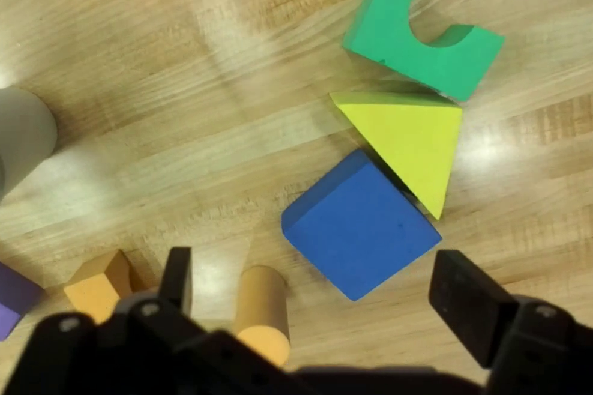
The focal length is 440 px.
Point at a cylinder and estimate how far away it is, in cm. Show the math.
Pixel: (261, 328)
Edges: (234, 318), (287, 314)
Size in pixels = √((287 − 234)² + (318 − 314)²) = 53 px
True size ≈ 3.6 cm
Distance from the camera = focal length × true size / size in pixels = 440 × 3.6 / 53 = 29.9 cm
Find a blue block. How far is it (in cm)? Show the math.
Pixel: (355, 227)
Edges: (315, 184), (396, 272)
Size in pixels = √((396 − 315)² + (272 − 184)²) = 120 px
True size ≈ 8.0 cm
Distance from the camera = focal length × true size / size in pixels = 440 × 8.0 / 120 = 29.3 cm
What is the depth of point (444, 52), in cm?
24.1
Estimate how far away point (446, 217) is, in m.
0.319
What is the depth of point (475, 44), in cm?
23.9
